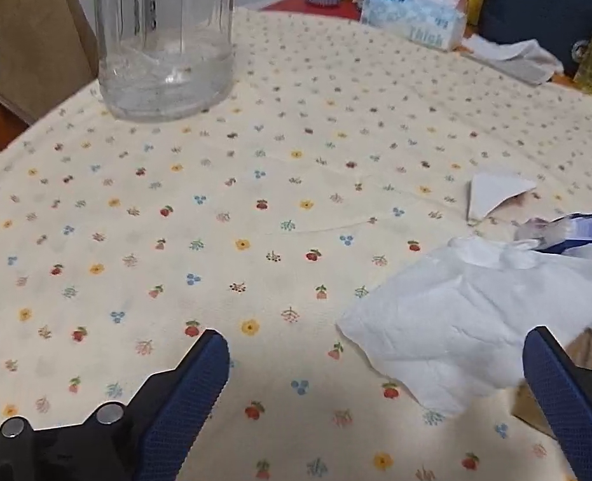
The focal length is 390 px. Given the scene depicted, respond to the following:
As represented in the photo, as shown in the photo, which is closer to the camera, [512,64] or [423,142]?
[423,142]

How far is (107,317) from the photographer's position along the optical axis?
167 mm

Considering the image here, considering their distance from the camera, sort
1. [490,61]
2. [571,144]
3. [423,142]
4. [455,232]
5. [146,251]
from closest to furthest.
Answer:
[146,251] → [455,232] → [423,142] → [571,144] → [490,61]

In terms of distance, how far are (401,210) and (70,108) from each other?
0.961 feet

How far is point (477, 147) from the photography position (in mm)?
289

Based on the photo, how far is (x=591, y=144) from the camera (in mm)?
330

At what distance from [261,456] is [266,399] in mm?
24

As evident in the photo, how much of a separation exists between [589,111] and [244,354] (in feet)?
1.736

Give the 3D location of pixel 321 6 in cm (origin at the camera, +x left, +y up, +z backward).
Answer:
(-2.8, 40.2, -59.0)

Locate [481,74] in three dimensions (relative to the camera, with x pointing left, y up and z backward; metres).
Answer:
(-0.228, 0.211, -0.421)

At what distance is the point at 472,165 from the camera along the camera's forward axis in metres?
0.271

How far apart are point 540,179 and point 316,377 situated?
0.242m

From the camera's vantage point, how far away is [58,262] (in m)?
0.185

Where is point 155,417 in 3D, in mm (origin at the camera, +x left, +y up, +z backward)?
(32, -38, -76)

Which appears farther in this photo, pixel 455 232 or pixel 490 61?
pixel 490 61

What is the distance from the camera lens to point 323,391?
0.151 m

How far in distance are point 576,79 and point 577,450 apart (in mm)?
644

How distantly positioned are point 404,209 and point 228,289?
116 millimetres

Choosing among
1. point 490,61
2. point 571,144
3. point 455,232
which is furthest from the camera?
point 490,61

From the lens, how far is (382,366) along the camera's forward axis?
15.2 cm

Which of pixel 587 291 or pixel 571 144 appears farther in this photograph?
pixel 571 144

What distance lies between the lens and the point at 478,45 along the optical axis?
1.695ft

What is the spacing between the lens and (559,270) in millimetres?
134
